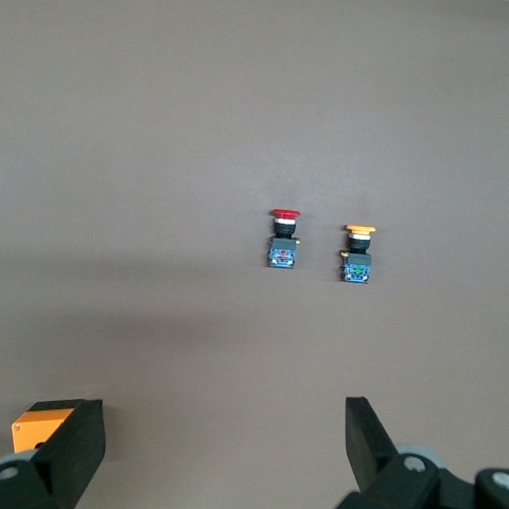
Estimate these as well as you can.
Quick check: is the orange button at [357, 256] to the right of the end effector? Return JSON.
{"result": true}
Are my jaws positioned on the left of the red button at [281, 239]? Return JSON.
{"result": true}
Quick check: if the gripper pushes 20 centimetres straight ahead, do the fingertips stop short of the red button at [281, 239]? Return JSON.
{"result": true}
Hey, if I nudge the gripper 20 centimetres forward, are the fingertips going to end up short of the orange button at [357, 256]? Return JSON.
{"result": true}
